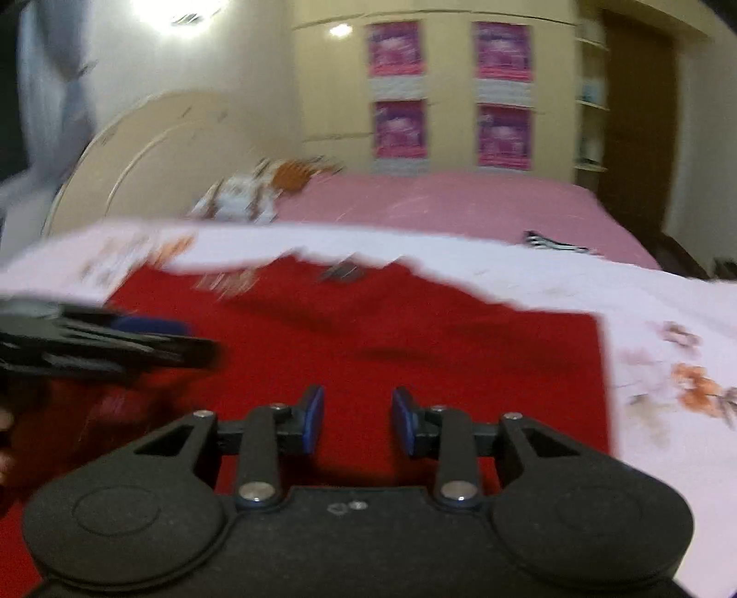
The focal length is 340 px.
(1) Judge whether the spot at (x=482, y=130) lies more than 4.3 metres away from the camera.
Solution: Nope.
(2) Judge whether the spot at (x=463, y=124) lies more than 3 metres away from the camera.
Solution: Nope.
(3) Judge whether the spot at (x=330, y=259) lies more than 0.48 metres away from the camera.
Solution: Nope.
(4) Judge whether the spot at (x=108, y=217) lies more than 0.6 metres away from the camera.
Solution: Yep.
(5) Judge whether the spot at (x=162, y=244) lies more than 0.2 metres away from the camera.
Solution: Yep.
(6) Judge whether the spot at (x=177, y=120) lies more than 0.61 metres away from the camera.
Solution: Yep.
